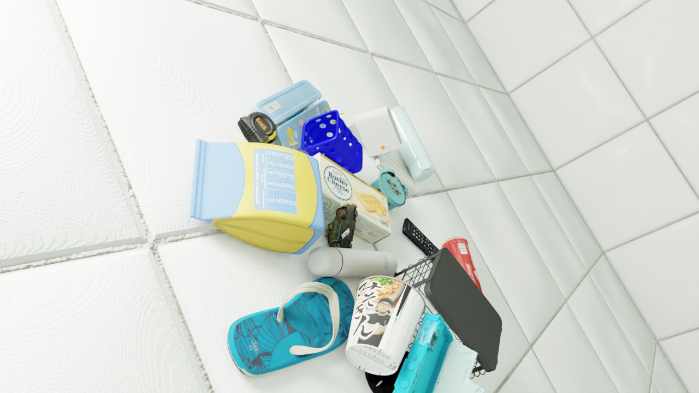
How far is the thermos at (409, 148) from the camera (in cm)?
136.0
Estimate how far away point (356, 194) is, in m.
0.993
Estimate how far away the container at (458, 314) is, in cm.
99.3
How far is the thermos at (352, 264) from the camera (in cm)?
92.9
